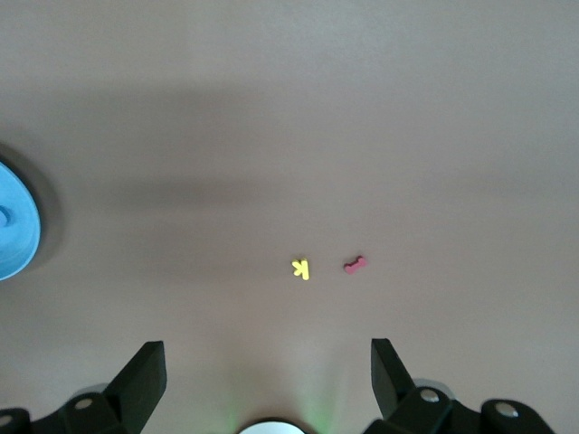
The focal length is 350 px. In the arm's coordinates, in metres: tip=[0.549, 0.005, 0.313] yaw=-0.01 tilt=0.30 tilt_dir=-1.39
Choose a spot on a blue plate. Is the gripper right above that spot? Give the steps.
Blue plate: pixel (19, 212)
Going straight down, the gripper lands at: (265, 166)
Error right in the image ~ -0.319 m
Error up in the image ~ -0.047 m
Image right, in the arm's axes = (cos(yaw), sin(yaw)) = (cos(-0.01), sin(-0.01)) = (1.000, -0.010)
Image up, in the arm's axes = (-sin(yaw), cos(yaw)) = (0.010, 1.000)
Move = error right * image right + error up * image up = -0.319 * (1.000, -0.010) + (-0.047) * (0.010, 1.000) = (-0.319, -0.044) m
Target = tip + move = (0.549, 0.005) + (-0.319, -0.044) = (0.230, -0.039) m
Distance to move = sqrt((-0.319)**2 + (-0.044)**2) = 0.322 m
Lined up (within 0.02 m)? 0.322 >= 0.02, so no
